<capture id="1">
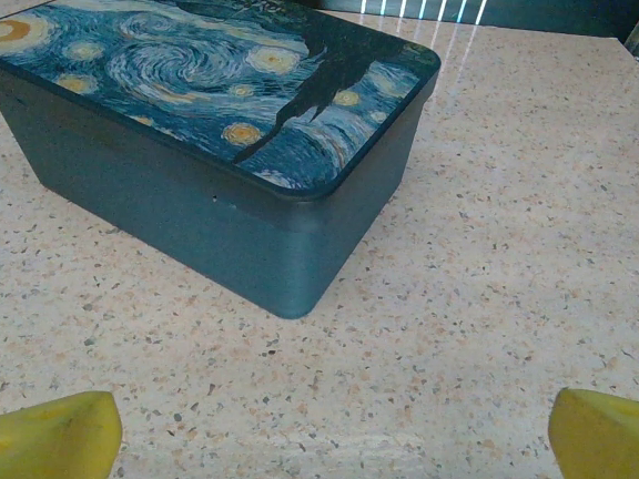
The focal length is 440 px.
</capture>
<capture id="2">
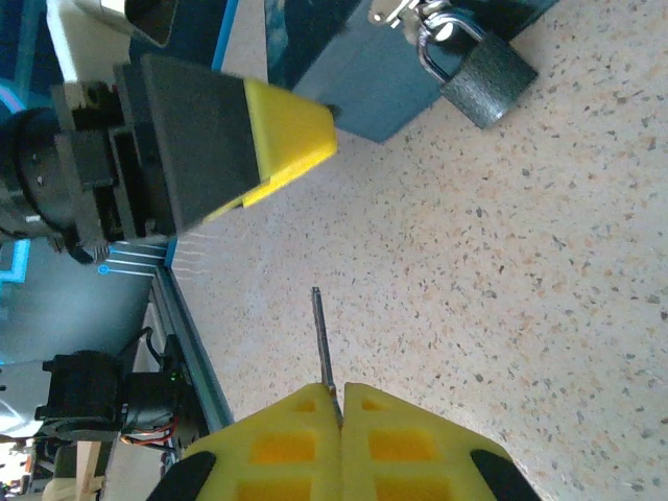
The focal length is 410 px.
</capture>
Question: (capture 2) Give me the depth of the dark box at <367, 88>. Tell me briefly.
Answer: About 197 millimetres from the camera.

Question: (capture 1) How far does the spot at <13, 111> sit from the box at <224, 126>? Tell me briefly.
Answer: About 104 millimetres, straight-line.

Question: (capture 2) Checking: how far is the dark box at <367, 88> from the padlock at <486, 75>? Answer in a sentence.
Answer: My estimate is 57 millimetres.

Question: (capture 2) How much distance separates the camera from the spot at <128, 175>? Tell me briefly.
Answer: Somewhere near 146 millimetres.

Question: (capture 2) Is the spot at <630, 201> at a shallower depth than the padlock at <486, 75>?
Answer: yes

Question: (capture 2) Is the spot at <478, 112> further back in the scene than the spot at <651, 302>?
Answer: yes

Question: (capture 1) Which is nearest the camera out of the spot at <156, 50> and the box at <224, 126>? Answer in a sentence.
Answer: The box at <224, 126> is closest.

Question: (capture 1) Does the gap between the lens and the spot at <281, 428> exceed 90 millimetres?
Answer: yes

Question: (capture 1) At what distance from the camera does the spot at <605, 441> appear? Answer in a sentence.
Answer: It's 74 millimetres away.

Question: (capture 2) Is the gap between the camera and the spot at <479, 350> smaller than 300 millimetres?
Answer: yes

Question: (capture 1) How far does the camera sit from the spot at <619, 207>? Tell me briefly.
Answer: Maybe 260 millimetres.

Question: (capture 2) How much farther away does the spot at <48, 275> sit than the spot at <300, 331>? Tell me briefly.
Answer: by 369 millimetres

